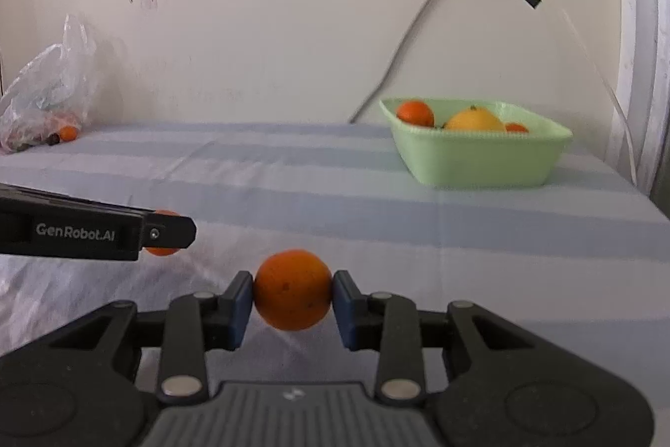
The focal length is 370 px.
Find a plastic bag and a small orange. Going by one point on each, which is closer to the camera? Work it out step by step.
Plastic bag: pixel (52, 95), depth ≈ 55.6 cm
Small orange: pixel (292, 291), depth ≈ 12.8 cm
Comparison: 12.8 < 55.6
Closer to the camera: small orange
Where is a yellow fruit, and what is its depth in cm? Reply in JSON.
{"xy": [475, 118], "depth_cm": 29.0}
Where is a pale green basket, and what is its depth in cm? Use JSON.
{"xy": [442, 158], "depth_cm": 27.8}
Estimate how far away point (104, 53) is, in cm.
59.7
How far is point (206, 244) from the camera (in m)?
0.248
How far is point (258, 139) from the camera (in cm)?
46.6
